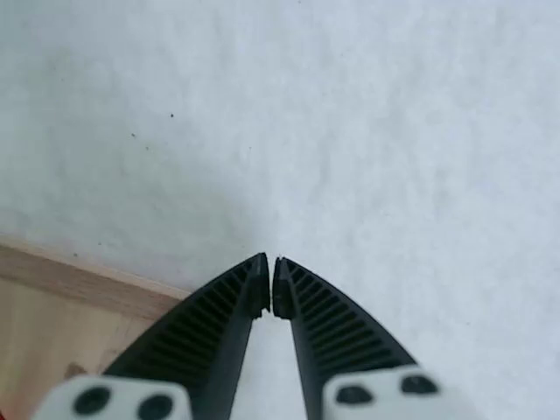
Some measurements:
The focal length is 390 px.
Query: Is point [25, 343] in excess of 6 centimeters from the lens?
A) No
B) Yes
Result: B) Yes
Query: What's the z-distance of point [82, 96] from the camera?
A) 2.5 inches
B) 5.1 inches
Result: B) 5.1 inches
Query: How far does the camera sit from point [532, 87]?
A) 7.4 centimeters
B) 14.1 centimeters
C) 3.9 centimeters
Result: B) 14.1 centimeters
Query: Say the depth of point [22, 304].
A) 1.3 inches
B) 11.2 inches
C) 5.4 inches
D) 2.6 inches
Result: C) 5.4 inches
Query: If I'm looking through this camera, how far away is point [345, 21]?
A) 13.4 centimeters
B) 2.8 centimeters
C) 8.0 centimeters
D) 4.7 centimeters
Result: A) 13.4 centimeters
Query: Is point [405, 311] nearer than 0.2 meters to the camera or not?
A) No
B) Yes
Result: B) Yes
